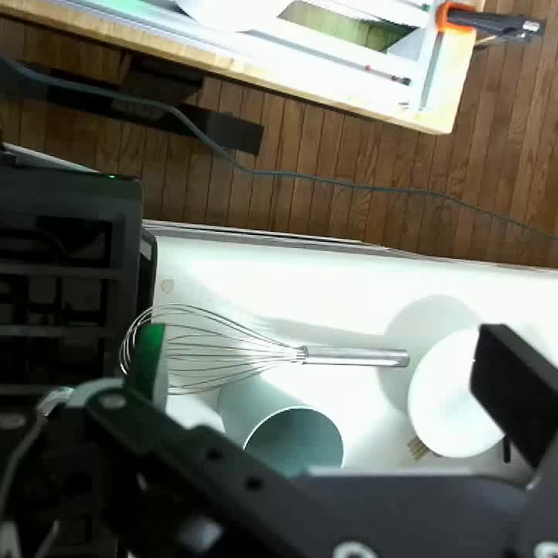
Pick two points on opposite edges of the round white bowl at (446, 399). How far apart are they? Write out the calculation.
True span ≈ 12.3 cm
Edge pixels: (437, 342), (462, 457)
Apparent span = sqrt((462 - 437)^2 + (457 - 342)^2) = 118 px
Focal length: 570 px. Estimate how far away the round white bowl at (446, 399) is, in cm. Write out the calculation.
Distance from the camera = focal length * true span / apparent span = 570 * 12.3 / 118 = 59.4 cm
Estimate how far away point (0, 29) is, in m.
1.181
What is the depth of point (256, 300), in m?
0.543
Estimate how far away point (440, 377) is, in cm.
57.9
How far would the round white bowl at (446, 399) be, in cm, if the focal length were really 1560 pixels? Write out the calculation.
Distance from the camera = focal length * true span / apparent span = 1560 * 12.3 / 118 = 162.6 cm
